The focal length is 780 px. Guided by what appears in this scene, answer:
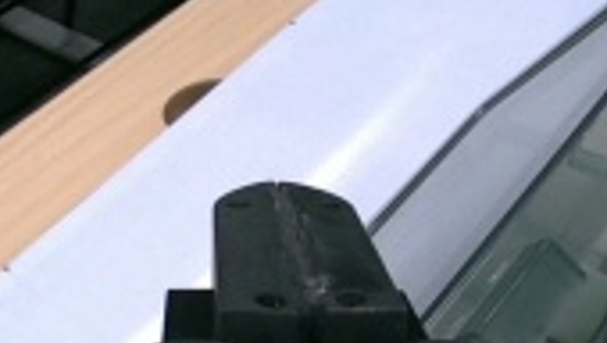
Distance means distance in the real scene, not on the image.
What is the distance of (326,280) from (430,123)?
28.2cm

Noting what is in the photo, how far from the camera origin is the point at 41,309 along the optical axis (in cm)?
29.9

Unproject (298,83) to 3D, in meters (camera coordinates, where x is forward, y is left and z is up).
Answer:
(0.391, 0.004, 0.042)

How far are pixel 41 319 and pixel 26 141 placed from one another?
14.8cm

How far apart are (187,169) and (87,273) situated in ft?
0.227

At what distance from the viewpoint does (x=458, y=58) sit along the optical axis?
0.397 meters

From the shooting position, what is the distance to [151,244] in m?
0.321

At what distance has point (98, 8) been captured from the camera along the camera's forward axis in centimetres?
174.4

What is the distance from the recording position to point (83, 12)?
1732mm

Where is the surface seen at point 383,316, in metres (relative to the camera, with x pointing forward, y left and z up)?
(0.082, -0.008, -0.015)

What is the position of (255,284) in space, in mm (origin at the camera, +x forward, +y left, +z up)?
(87, 6, -13)

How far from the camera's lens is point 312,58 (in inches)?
15.93

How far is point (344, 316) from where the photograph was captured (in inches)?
3.21

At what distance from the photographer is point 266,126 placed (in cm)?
37.0

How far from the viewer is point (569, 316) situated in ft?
0.859
